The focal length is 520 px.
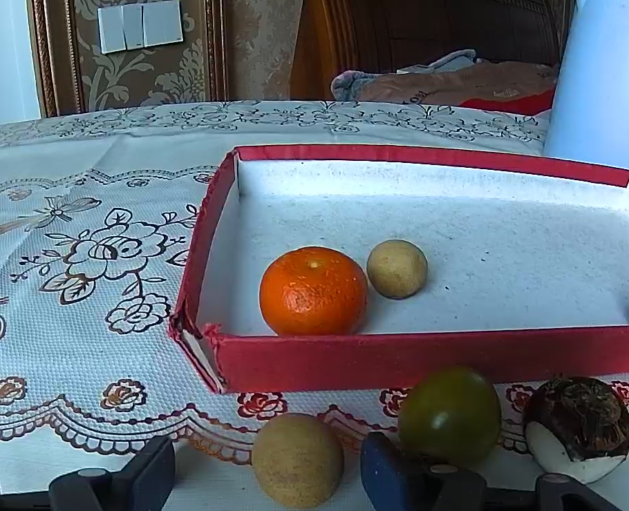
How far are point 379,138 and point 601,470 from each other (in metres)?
0.378

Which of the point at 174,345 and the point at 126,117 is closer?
the point at 174,345

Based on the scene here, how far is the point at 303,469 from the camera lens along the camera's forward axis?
0.136 m

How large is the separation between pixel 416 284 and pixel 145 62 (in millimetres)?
856

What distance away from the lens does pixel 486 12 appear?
169.4 cm

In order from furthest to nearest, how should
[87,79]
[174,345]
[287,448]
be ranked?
[87,79], [174,345], [287,448]

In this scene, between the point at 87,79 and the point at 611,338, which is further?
the point at 87,79

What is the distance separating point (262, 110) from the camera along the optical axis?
1.875ft

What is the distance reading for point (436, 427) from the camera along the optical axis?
0.147 m

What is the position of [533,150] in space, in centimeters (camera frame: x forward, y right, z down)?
(49.3, 22.6, -11.2)

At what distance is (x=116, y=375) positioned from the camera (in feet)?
0.621

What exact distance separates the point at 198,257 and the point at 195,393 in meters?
0.061

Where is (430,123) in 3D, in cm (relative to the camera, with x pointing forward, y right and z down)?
(55.8, 13.0, -14.8)

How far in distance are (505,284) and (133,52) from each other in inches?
33.73

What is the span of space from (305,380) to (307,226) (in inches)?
5.44

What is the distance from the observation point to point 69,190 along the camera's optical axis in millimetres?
362

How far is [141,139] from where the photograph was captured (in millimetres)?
465

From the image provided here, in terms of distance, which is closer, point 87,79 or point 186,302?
point 186,302

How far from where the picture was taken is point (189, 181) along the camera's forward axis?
1.213 ft

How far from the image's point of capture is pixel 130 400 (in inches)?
7.02

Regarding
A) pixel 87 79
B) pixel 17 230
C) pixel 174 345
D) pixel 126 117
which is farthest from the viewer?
pixel 87 79

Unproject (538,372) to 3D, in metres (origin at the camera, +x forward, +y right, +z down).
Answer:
(0.188, 0.090, 0.044)

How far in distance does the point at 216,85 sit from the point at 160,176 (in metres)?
0.743
